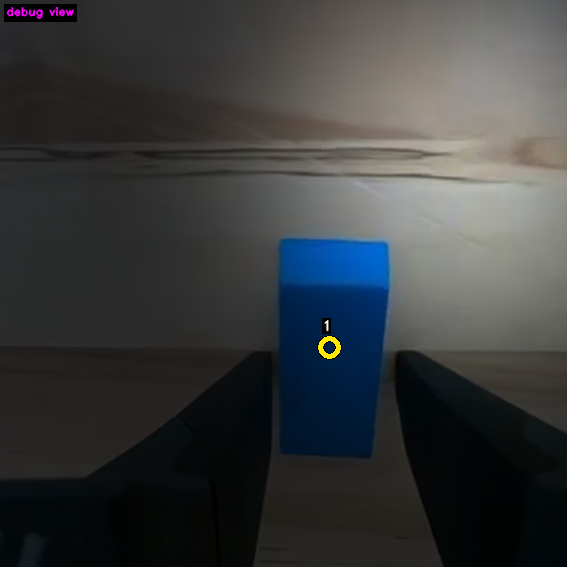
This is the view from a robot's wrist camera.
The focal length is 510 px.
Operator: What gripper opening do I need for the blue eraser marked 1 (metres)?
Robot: 0.020 m.
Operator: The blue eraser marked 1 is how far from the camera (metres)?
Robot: 0.098 m.
